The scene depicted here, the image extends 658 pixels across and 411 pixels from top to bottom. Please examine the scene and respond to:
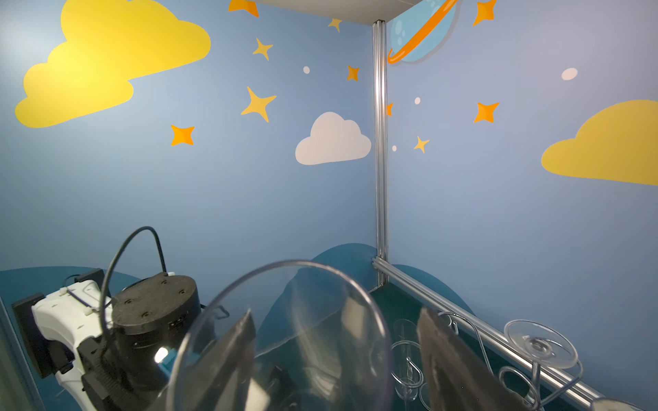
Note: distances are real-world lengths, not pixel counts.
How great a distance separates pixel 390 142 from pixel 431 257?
0.414m

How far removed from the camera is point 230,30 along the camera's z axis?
601mm

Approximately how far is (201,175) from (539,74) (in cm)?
81.7

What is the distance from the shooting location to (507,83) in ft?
1.741

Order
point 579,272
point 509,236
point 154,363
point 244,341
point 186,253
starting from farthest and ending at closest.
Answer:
point 186,253 > point 509,236 > point 579,272 > point 154,363 > point 244,341

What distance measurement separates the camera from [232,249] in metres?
0.684

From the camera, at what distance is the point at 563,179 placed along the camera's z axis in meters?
0.476

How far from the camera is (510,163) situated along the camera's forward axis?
1.809 ft

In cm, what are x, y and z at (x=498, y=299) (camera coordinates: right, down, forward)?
(45.9, 28.7, 63.1)

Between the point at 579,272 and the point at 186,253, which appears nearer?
the point at 579,272

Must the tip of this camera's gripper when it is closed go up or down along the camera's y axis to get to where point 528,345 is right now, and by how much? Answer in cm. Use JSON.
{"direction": "down", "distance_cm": 13.5}

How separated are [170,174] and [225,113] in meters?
0.201

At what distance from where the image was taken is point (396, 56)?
0.794m

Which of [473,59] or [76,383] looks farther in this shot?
[473,59]

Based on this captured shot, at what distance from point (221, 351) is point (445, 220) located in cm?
76.9

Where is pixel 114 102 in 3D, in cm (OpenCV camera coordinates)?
(-47.8, -17.6, 50.7)

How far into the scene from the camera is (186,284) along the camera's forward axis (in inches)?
8.58

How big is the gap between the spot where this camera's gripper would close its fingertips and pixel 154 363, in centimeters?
19.0

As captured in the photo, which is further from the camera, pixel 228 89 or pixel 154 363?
pixel 228 89

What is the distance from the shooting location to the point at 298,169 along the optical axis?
75.6 centimetres

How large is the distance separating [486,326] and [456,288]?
124 millimetres

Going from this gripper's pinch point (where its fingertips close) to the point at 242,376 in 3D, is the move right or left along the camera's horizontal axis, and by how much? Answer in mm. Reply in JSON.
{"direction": "left", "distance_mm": 33}

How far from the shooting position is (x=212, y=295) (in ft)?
2.202

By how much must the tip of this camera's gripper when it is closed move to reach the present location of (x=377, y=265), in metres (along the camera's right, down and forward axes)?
(0.200, 0.256, 0.880)

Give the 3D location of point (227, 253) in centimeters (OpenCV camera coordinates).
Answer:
(-30.6, 18.2, 67.7)

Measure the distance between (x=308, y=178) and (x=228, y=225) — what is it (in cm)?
28.1

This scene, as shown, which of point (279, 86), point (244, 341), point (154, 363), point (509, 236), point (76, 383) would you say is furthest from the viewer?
point (279, 86)
